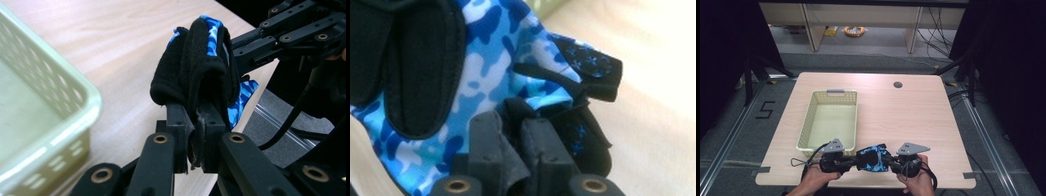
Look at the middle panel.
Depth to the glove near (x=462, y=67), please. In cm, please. Around 9.3cm.
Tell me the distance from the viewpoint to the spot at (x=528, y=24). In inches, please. Roughly 3.8in.
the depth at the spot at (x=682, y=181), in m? Approximately 0.183m.
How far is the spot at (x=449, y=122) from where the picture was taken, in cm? Looks like 9.6cm.
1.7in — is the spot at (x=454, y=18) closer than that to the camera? no
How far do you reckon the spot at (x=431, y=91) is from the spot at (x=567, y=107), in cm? ~4.3cm
